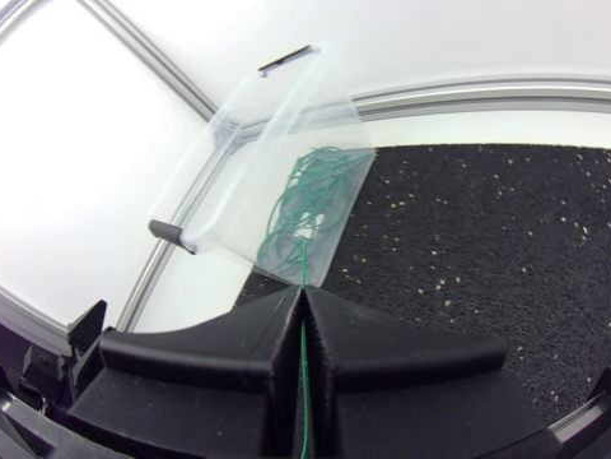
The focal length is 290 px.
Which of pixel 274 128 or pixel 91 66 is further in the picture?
pixel 91 66

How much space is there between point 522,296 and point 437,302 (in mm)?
86

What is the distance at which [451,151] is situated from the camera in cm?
33.1

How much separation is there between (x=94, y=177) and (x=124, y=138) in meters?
0.123

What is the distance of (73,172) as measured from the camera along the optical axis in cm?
50.9

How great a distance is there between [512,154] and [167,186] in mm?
436

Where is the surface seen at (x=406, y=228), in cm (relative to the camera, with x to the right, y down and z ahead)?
(11.6, 0.0, 31.9)

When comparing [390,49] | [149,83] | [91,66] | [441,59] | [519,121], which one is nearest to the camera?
[519,121]

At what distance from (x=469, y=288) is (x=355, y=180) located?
0.679ft

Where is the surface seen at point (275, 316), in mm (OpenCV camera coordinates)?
(-7, 21, 68)

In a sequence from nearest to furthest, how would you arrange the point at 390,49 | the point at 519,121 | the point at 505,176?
the point at 505,176 < the point at 519,121 < the point at 390,49

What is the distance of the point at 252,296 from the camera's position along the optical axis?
41.2cm

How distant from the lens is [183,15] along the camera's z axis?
17.61 inches

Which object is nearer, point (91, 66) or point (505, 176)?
point (505, 176)

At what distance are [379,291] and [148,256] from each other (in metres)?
0.618

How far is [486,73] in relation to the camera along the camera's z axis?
0.320m

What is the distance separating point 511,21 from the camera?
8.99 inches

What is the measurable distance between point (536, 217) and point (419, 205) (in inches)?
5.56

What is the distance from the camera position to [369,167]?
1.327ft

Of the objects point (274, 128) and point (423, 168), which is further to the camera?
point (423, 168)

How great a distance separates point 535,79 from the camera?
0.264 m

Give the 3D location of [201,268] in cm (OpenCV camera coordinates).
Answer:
(-21.3, 8.1, 56.6)

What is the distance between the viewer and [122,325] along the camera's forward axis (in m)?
0.610
